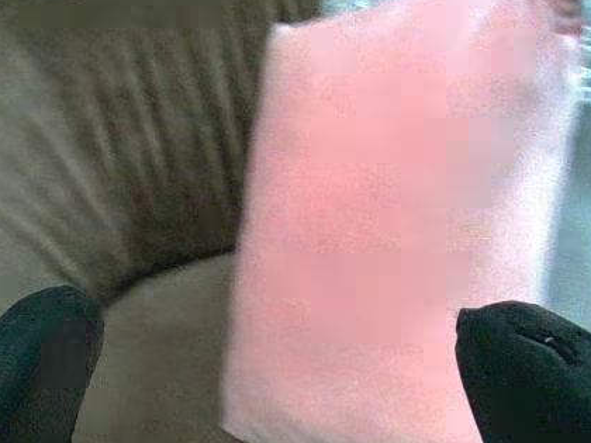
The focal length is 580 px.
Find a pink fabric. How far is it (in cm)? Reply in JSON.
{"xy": [412, 131], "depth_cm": 42.0}
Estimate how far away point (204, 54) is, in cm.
65.0
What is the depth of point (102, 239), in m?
0.677
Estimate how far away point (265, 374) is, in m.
0.491
